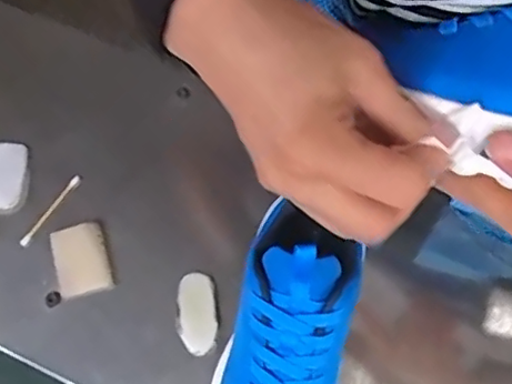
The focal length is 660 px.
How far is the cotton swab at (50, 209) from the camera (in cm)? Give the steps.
Endpoints: (79, 175), (20, 246)
Actual size ≈ 7.5 cm
Size in the image = sqrt((79 - 20)^2 + (246 - 175)^2) = 92 px
Depth = focal length * actual size / size in the image = 660 * 7.5 / 92 = 53.8 cm
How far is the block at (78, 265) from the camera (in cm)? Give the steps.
Endpoints: (71, 226), (88, 294)
Actual size ≈ 5.6 cm
Size in the image = sqrt((88 - 71)^2 + (294 - 226)^2) = 70 px
Depth = focal length * actual size / size in the image = 660 * 5.6 / 70 = 52.8 cm
